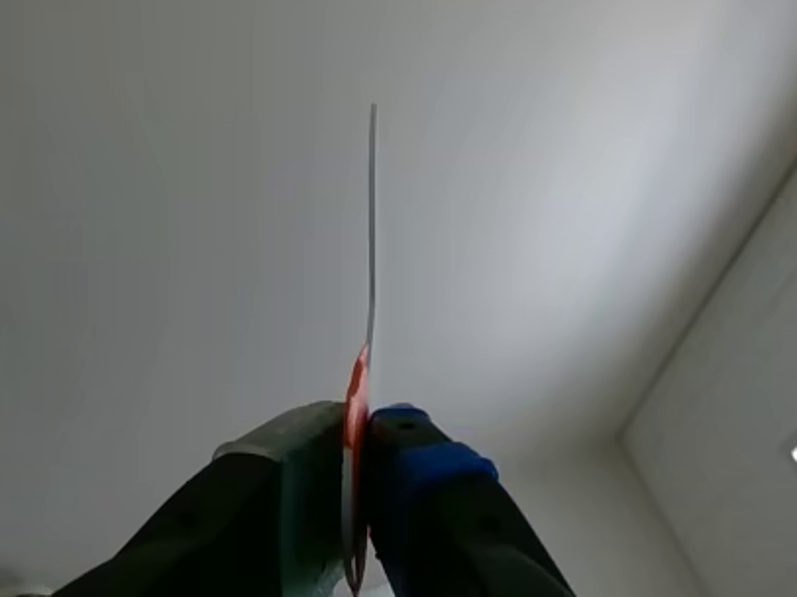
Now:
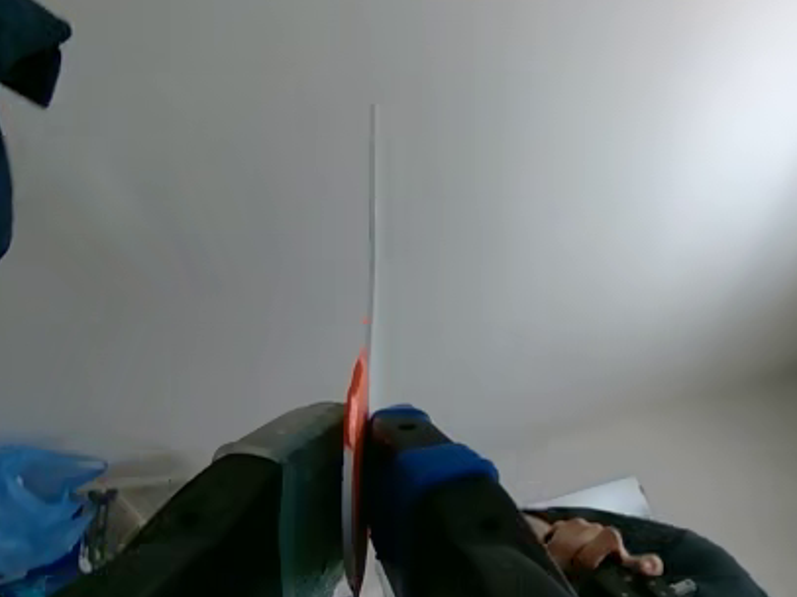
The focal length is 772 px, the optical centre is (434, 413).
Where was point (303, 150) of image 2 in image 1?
[150, 268]
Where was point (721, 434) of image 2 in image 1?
[555, 504]
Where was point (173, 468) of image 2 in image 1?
[10, 581]
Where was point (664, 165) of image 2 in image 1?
[494, 273]
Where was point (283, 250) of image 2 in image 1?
[129, 361]
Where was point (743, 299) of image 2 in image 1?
[567, 382]
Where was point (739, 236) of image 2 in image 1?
[561, 330]
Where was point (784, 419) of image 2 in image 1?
[609, 485]
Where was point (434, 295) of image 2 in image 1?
[282, 395]
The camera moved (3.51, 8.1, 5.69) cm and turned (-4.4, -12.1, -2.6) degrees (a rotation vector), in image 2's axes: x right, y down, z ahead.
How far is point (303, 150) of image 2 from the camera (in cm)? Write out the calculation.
In image 1: (150, 268)
Lens distortion: small
Corrected for the turn = (150, 268) rotated by (4.4, 12.1, 2.6) degrees = (329, 206)
Parallax in y = 206 - 150 = 56 px
Pixels from centre = 206 - 413 = -207 px
Depth = (focal length * move down - pixels from centre * move ahead) / parallax = (772 * 8.1 - (-207) * 5.69) / 56 = (6253.2 - (-1177.83)) / 56 = 7431.03 / 56 = 132.7 cm
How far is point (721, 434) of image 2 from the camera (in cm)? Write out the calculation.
In image 1: (555, 504)
Lens distortion: small
Corrected for the turn = (555, 504) rotated by (4.4, 12.1, 2.6) degrees = (726, 457)
Parallax in y = 457 - 434 = 23 px
Pixels from centre = 457 - 413 = 44 px
Depth = (focal length * move down - pixels from centre * move ahead) / parallax = (772 * 8.1 - 44 * 5.69) / 23 = (6253.2 - 250.36) / 23 = 6002.84 / 23 = 261.0 cm
